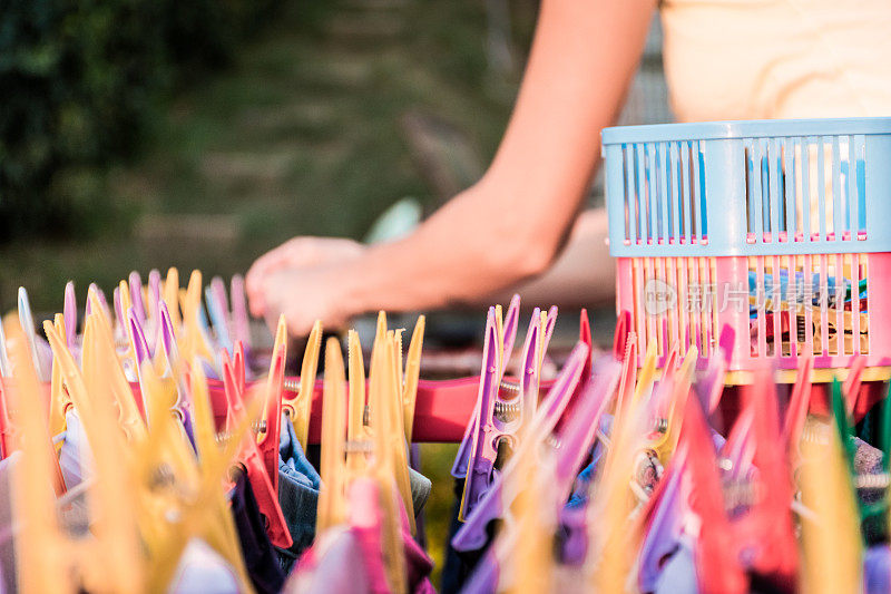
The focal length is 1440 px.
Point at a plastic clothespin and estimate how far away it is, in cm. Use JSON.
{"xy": [508, 430], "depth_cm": 54.9}
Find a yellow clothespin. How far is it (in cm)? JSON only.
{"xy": [108, 471], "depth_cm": 39.9}
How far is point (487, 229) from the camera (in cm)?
66.5
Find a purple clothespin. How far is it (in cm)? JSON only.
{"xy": [482, 424], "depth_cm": 55.1}
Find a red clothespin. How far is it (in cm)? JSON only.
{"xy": [773, 494], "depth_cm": 43.0}
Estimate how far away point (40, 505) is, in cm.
41.2
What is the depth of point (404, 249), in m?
0.703
